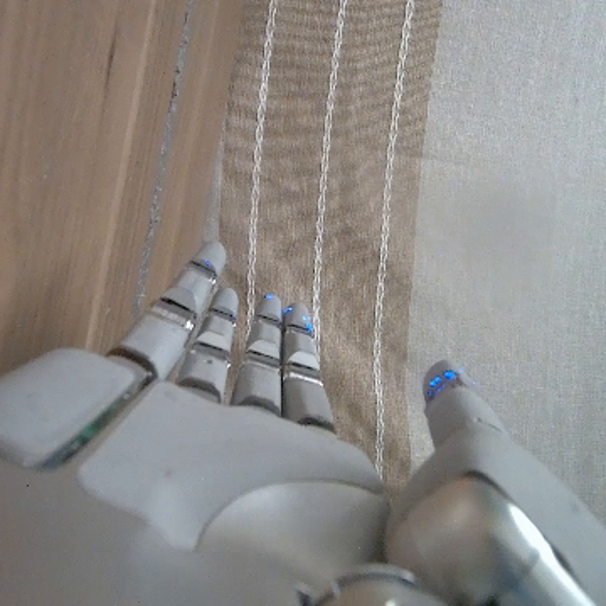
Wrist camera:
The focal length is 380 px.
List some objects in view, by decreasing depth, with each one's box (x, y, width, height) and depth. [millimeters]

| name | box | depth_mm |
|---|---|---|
| beige striped curtain | [219, 0, 220, 488] | 582 |
| brown wooden panel | [145, 0, 99, 303] | 421 |

